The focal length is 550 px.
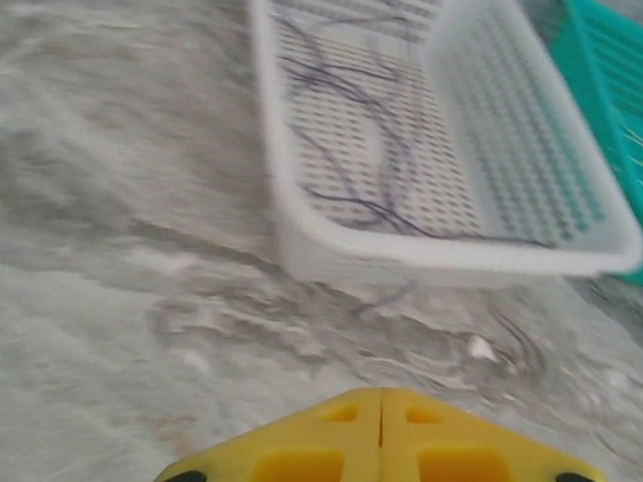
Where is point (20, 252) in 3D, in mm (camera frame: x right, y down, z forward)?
(-161, 6, 306)

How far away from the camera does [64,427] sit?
270 mm

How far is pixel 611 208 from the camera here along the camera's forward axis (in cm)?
36.3

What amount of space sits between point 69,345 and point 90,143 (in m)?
0.136

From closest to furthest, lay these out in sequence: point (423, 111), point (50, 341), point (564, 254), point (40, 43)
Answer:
point (50, 341)
point (564, 254)
point (40, 43)
point (423, 111)

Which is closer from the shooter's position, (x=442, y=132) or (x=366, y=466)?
(x=366, y=466)

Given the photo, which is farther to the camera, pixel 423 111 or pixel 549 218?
pixel 423 111

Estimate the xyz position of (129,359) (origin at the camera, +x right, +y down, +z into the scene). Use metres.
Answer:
(-0.100, 0.062, 0.297)

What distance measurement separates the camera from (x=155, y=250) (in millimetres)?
336

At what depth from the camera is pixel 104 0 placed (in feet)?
1.423

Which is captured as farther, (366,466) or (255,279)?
(255,279)

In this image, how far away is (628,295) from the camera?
1.590ft

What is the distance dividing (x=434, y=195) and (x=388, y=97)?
0.367ft

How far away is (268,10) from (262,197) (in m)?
0.125

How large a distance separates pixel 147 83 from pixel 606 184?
1.119 feet

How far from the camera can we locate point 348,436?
74 millimetres

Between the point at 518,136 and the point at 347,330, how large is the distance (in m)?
0.228

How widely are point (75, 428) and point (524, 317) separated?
12.39 inches

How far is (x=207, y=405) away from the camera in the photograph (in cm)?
29.9

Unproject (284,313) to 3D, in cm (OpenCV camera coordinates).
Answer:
(-2.2, 4.5, 34.5)

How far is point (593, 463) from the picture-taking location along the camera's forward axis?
0.370 metres

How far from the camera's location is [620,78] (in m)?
0.639

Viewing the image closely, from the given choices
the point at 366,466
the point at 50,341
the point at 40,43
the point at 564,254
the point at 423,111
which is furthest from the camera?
the point at 423,111
